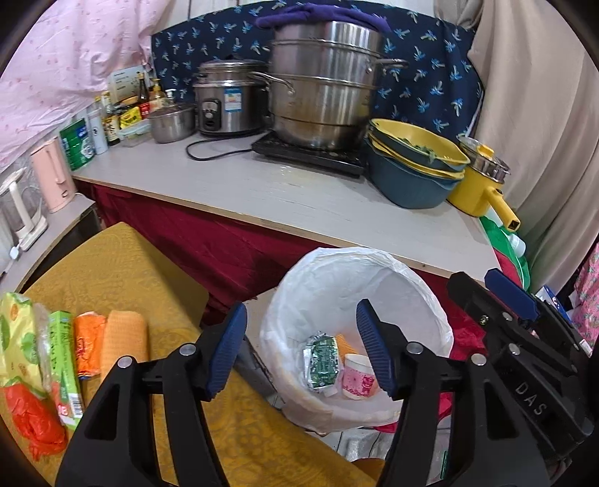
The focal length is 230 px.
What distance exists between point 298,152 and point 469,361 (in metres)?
0.51

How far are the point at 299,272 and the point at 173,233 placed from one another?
1.706ft

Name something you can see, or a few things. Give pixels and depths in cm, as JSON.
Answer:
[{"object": "white bag", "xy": [337, 276], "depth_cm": 37.1}, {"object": "yellow cloth", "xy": [113, 270], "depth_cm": 29.9}, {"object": "pink paper cup", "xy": [358, 377], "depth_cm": 36.8}]

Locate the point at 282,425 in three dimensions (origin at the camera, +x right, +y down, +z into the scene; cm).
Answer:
(-1.9, 19.6, 19.0)

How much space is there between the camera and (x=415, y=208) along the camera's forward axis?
0.45 metres

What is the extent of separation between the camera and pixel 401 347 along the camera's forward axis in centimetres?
7.6

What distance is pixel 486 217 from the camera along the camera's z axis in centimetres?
57.0

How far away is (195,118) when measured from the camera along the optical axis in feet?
2.15

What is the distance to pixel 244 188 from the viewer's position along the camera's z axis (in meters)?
0.44

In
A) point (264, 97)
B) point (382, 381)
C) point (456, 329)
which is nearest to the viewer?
point (382, 381)

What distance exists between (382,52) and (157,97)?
3.013 ft

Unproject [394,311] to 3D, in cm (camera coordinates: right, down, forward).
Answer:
(16.4, 11.9, 36.8)

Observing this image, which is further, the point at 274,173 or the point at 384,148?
the point at 274,173

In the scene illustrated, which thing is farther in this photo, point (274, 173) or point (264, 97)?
point (264, 97)

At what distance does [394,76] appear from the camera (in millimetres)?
607

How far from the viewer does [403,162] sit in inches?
14.66

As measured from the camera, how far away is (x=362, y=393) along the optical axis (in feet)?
1.16

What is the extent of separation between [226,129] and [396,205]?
53.2cm
